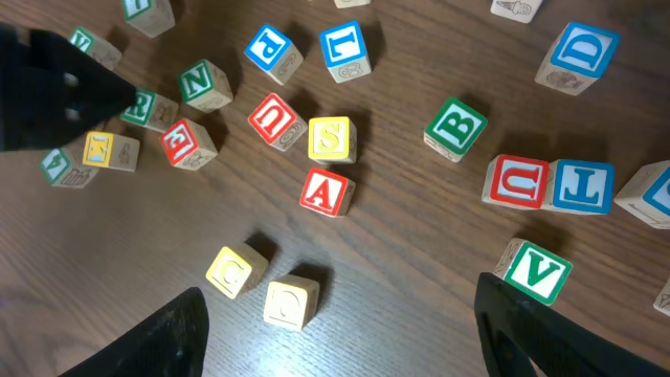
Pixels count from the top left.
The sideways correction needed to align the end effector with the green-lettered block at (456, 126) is 8.1 cm to the right.
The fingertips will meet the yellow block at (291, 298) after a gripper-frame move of 2.9 cm to the left, 10.1 cm down and 11.4 cm forward.
